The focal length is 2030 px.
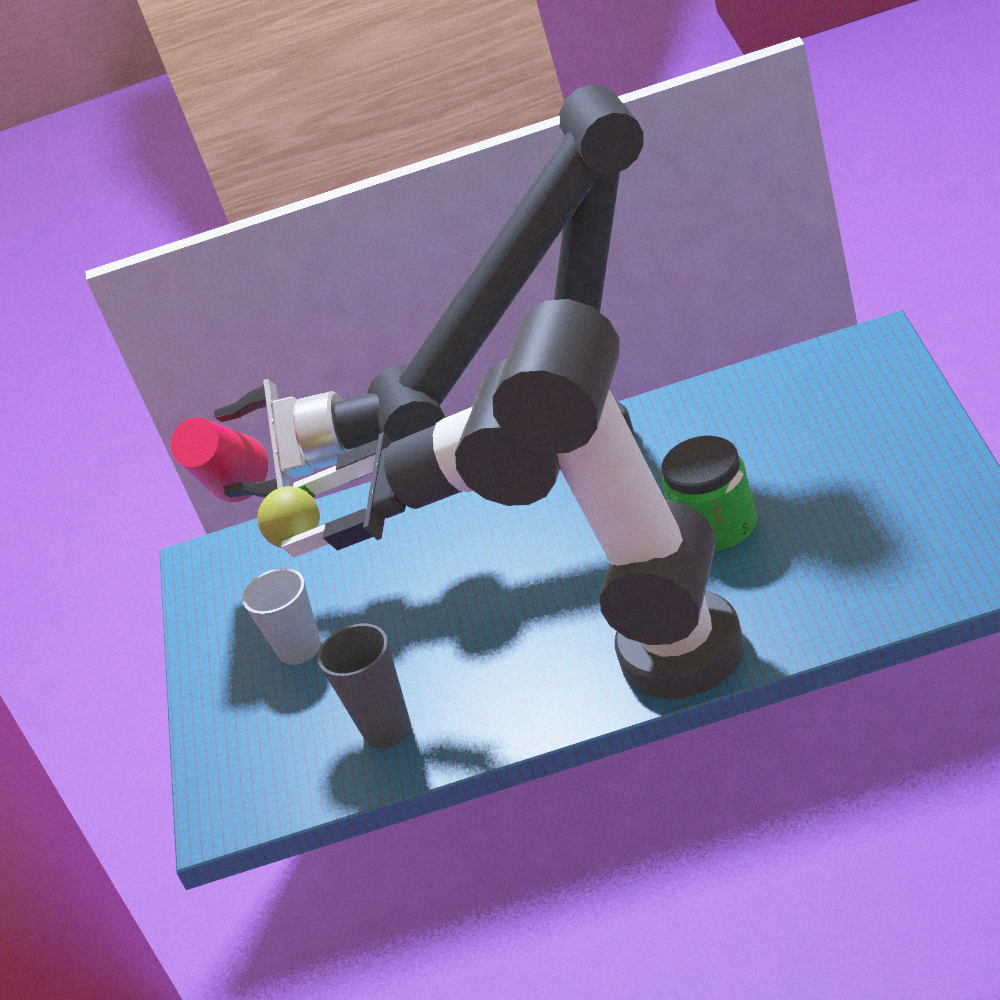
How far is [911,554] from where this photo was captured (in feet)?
6.553

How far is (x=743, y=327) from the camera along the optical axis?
266.9cm

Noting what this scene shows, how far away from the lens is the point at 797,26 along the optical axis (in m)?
4.445

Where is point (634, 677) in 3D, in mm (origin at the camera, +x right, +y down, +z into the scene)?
(128, 170, 1937)

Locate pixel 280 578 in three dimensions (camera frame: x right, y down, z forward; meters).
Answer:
(-0.228, 0.082, 2.110)

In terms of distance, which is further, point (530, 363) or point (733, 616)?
point (733, 616)

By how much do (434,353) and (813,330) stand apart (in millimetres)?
800

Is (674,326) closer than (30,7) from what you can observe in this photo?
Yes

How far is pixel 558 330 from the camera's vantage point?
68.75 inches

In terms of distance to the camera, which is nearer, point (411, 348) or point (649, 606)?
point (649, 606)

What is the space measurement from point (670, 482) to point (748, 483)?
8.6 centimetres

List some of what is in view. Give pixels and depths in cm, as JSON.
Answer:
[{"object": "cup", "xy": [218, 455], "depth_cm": 208.0}]

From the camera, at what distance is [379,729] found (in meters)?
1.965

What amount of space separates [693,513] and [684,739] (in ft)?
3.669

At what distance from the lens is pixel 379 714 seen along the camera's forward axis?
1951 millimetres

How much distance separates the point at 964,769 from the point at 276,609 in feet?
3.816

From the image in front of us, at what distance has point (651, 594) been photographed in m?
1.856

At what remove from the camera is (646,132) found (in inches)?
97.41
